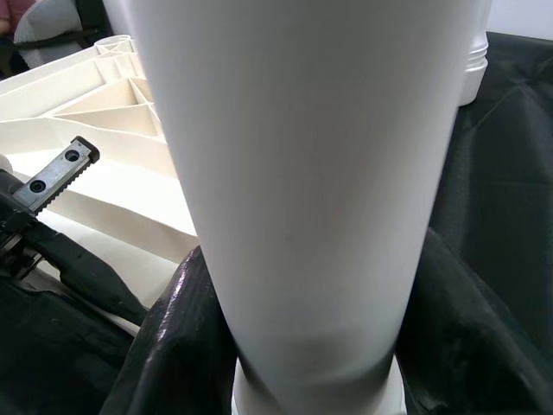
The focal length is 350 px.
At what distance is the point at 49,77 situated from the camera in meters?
0.37

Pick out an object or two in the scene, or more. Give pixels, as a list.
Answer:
- leg (302,174)

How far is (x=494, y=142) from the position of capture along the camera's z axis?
299 millimetres

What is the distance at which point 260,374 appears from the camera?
63 mm

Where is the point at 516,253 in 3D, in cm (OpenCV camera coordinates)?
(13.7, 3.0, 19.9)

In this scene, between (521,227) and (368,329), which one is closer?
(368,329)

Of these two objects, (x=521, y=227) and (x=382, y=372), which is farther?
(x=521, y=227)

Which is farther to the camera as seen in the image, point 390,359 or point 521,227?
point 521,227

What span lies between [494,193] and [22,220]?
0.926 feet

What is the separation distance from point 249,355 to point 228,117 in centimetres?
4.2

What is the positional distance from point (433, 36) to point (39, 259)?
18.7 centimetres

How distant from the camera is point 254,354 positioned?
61 mm

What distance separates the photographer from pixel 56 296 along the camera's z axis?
0.15m

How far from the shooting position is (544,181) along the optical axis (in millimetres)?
254

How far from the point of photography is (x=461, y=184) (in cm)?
25.6

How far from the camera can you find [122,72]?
0.41 meters

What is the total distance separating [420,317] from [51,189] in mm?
175

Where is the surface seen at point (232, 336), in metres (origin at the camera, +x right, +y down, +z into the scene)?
(-0.008, 0.025, 0.064)
